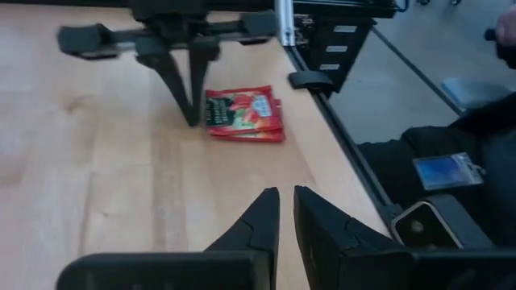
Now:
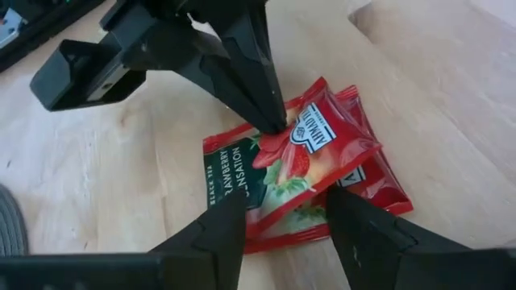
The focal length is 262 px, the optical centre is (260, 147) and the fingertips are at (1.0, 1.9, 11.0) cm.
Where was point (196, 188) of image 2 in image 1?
[121, 173]
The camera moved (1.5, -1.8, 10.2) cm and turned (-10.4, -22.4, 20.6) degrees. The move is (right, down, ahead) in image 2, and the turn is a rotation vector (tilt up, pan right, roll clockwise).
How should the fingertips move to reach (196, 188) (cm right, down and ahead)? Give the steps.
Match in image 1: (121, 173)
Lens distortion: small
Without the rotation = (121, 173) rotated by (10.4, 22.4, -20.6) degrees = (241, 150)
Parallax in x = 241 - 196 = 45 px
Pixels from centre = 241 - 260 = -19 px
Depth = (focal length * move right - pixels from centre * move ahead) / parallax = (262 * 1.5 - (-19) * 10.2) / 45 = (393 - (-193.8)) / 45 = 586.8 / 45 = 13.0 cm
Right of the camera = (x - centre x) * depth / focal length = (196 - 260) * 13.0 / 262 = -3.2 cm
Down from the camera = (y - centre y) * depth / focal length = (188 - 147) * 13.0 / 262 = 2.0 cm
From the fingertips = (right, down, depth) - fingertips = (-3.2, 2.0, 13.0) - (1.0, 1.9, 11.0) = (-4.2, 0.1, 2.0) cm
Between the fingers? no
